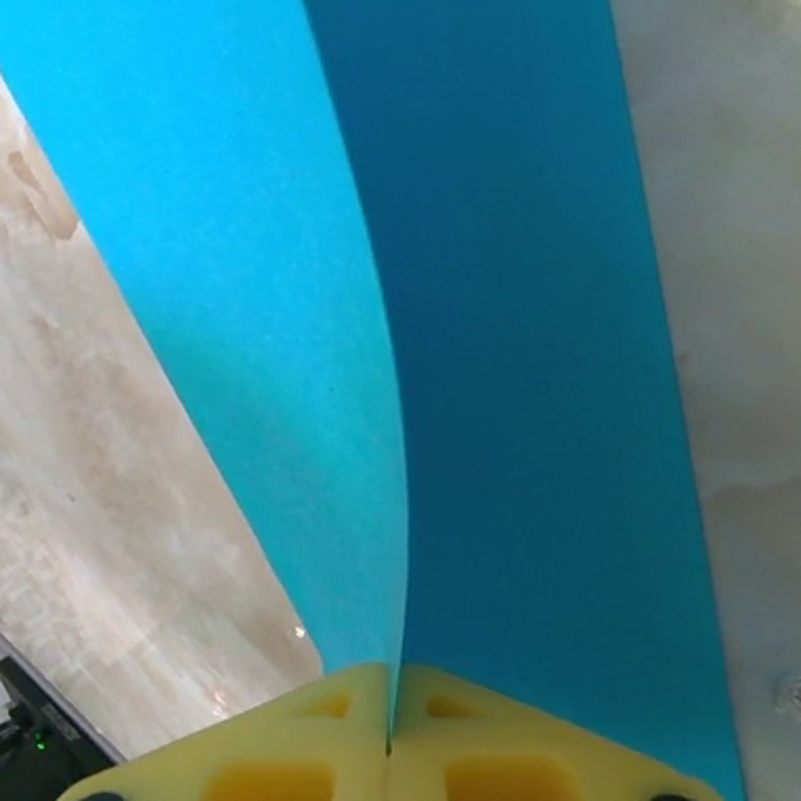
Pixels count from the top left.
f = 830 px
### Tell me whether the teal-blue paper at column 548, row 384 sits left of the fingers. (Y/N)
N.

